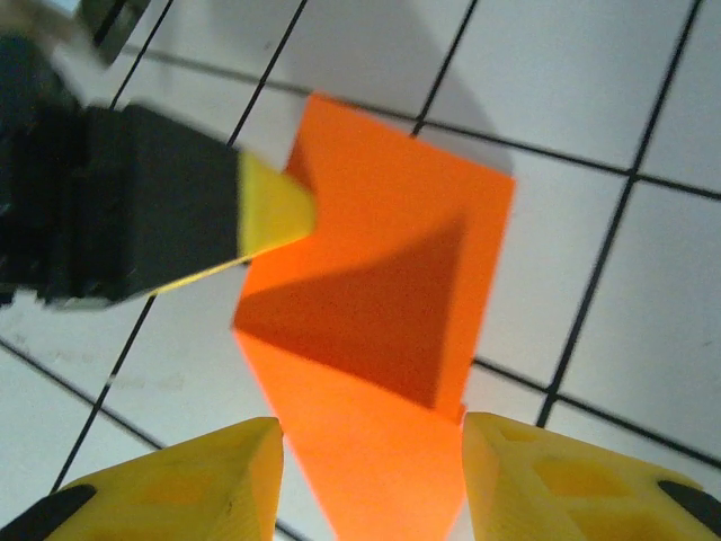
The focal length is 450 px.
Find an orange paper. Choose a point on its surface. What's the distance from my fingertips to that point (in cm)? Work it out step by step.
Where the fingertips would meet: at (369, 439), depth ~ 9.3 cm
Orange paper: at (358, 316), depth ~ 16.3 cm
Forward = object depth - fingertip depth = 16.3 - 9.3 = 7.0 cm
Right of the fingertips ~ -0.3 cm
Down from the fingertips ~ -1.9 cm
Total distance = sqrt(forward**2 + right**2 + down**2) = sqrt(7.0**2 + (-0.3)**2 + (-1.9)**2) = 7.3 cm
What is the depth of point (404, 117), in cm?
22.7
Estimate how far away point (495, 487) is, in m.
0.071
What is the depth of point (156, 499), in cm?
7.0
